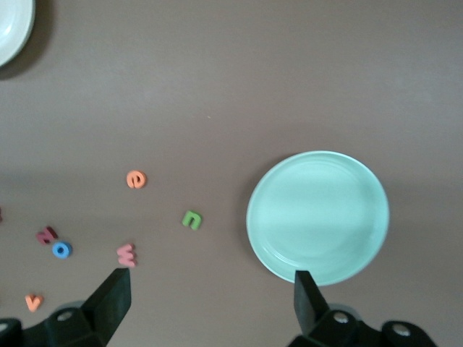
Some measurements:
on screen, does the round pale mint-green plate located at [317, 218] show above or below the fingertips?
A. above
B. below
A
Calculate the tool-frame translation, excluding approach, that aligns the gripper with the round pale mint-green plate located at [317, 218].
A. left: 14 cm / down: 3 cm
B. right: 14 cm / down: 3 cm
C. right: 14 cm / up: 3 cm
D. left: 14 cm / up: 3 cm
B
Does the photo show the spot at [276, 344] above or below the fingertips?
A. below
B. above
A
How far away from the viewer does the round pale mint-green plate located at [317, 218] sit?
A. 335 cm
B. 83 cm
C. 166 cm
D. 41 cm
D
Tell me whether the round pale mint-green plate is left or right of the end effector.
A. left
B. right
B
